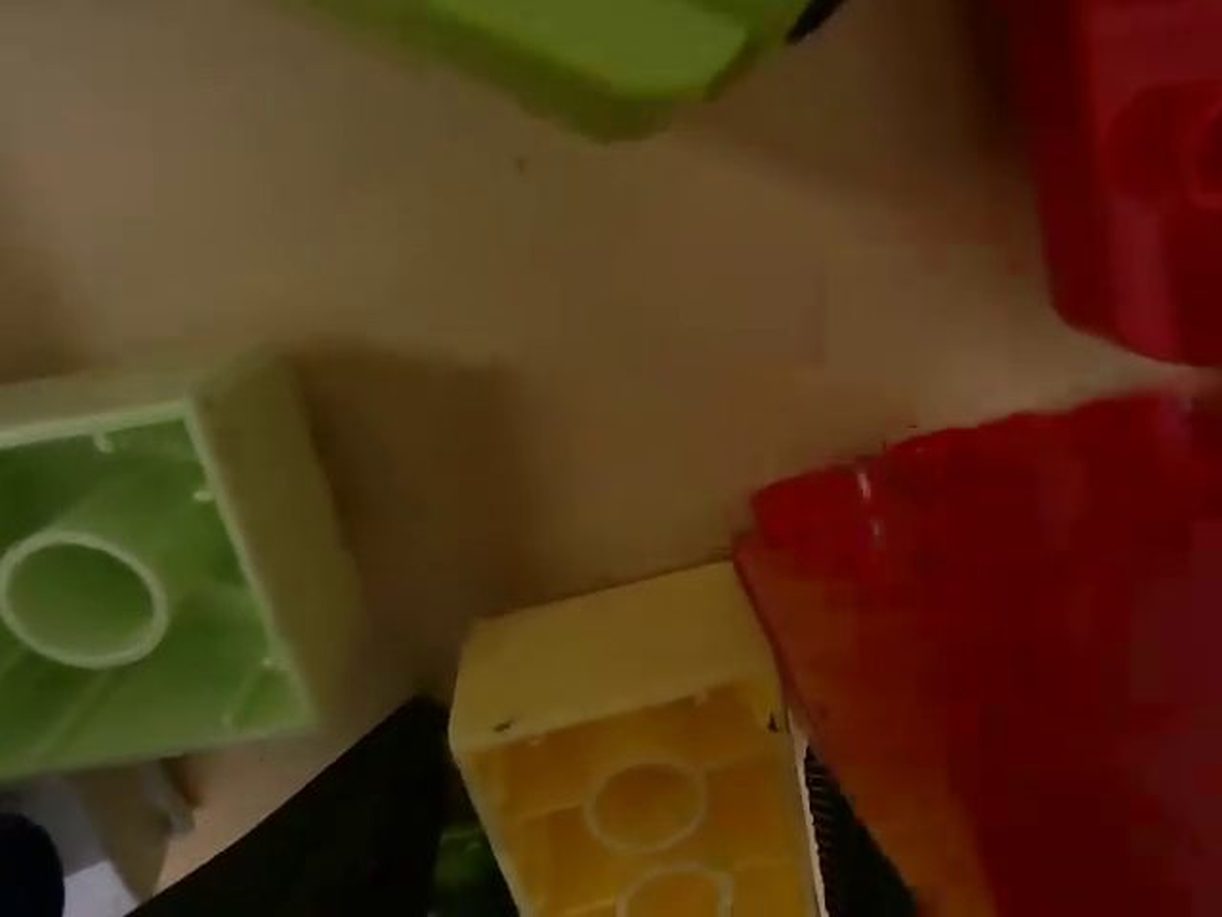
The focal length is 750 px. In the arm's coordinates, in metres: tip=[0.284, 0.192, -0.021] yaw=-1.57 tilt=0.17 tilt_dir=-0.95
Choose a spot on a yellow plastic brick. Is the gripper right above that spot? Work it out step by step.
Yellow plastic brick: pixel (640, 767)
Where the gripper would land: (631, 736)
Gap right in the picture ≈ -0.001 m
Gap up in the picture ≈ 0.008 m (measured parallel to the ground, though from here the point appears below the landing spot)
Picture right, in the arm's axes = (cos(yaw), sin(yaw)) = (cos(-1.57), sin(-1.57)) = (0.001, -1.000)
Picture up, in the arm's axes = (-sin(yaw), cos(yaw)) = (1.000, 0.001)
Move = gap right × picture right + gap up × picture up = -0.001 × (0.001, -1.000) + 0.008 × (1.000, 0.001) = (0.008, 0.001) m
Target = tip + move = (0.284, 0.192) + (0.008, 0.001) = (0.292, 0.193) m
Length of the move = √(0.008² + 0.001²) = 0.008 m
Lined up (within 0.02 m)? 0.008 < 0.02, so yes
